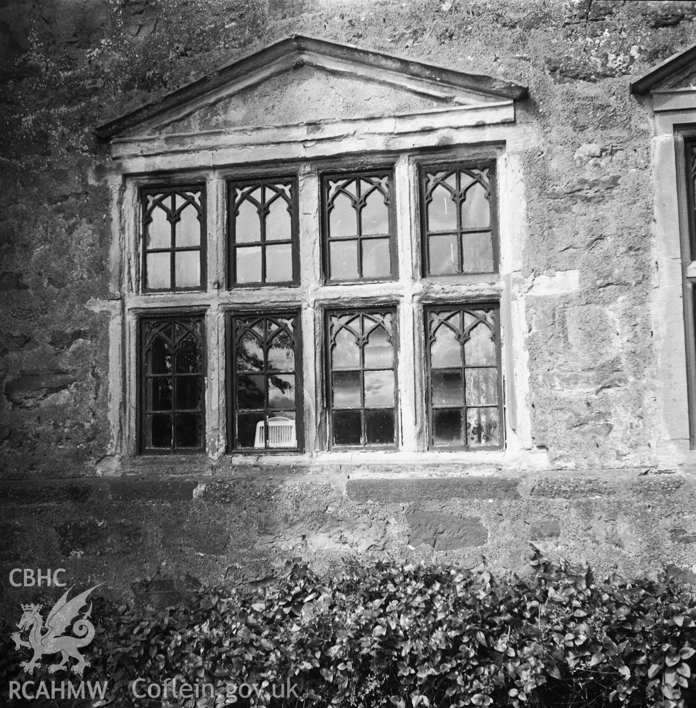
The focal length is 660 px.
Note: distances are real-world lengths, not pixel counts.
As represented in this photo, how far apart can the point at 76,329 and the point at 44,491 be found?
102cm

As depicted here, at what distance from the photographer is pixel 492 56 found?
3.97 m

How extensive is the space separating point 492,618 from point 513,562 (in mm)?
423

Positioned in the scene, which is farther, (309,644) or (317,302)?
(317,302)

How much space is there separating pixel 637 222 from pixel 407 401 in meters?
1.66

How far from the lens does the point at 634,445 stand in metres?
3.65

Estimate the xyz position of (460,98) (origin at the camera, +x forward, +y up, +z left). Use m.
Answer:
(3.97, 1.54, -0.68)

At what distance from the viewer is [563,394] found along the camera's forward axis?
3.74 m

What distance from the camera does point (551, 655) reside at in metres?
3.18

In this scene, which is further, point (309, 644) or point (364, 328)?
point (364, 328)

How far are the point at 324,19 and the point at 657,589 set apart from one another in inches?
150

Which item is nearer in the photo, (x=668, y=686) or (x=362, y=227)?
(x=668, y=686)

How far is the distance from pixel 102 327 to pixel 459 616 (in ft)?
9.00

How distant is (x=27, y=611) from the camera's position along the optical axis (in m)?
3.95

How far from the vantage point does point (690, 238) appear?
3.75m

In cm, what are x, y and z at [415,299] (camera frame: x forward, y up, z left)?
(400, 33, -41)

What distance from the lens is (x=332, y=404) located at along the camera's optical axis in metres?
4.08

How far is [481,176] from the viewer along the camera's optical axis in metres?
4.02

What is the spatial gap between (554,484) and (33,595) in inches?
125

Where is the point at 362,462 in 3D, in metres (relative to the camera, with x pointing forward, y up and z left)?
(3.94, -0.65, -0.09)

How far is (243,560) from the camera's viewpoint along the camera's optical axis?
388 cm
